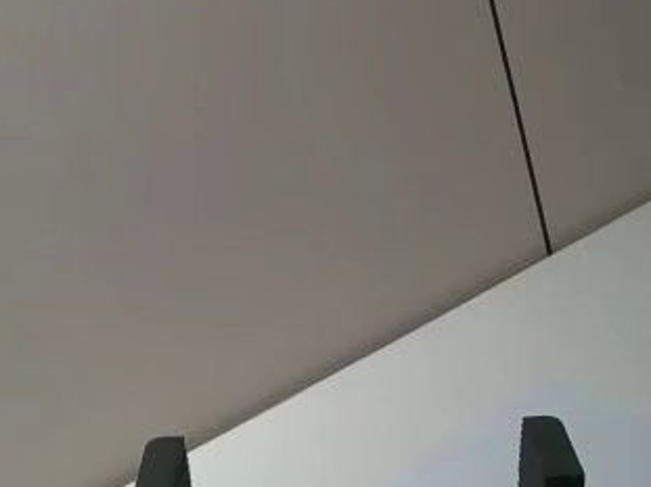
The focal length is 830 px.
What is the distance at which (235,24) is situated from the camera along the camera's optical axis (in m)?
0.47

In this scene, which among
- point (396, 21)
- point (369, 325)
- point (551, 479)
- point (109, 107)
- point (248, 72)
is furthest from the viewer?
point (369, 325)

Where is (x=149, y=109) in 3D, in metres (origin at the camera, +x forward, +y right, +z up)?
(0.461, -0.100, 0.076)

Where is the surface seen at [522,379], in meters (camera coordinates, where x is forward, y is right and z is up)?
(0.484, 0.113, -0.078)

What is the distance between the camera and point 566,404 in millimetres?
452

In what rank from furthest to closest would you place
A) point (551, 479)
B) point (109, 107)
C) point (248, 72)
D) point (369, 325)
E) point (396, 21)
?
point (369, 325)
point (396, 21)
point (248, 72)
point (109, 107)
point (551, 479)

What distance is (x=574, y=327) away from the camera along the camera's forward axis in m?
0.52

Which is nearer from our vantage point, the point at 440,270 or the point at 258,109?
the point at 258,109

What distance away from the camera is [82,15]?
43.3 centimetres

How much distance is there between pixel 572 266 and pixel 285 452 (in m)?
0.26

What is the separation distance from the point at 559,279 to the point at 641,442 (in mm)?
192

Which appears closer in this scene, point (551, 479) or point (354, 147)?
point (551, 479)

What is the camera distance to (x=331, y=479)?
0.45 meters

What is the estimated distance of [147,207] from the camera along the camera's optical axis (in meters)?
0.47

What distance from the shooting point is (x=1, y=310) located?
44.3cm

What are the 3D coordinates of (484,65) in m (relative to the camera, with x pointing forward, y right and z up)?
(0.567, 0.110, 0.124)

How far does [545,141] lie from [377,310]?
17.9cm

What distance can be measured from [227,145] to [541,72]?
24.7 centimetres

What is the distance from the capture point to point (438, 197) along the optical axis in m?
0.57

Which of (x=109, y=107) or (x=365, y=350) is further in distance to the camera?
(x=365, y=350)

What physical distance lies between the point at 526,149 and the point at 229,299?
9.73 inches

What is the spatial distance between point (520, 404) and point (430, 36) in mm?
242

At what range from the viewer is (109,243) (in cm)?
46.5
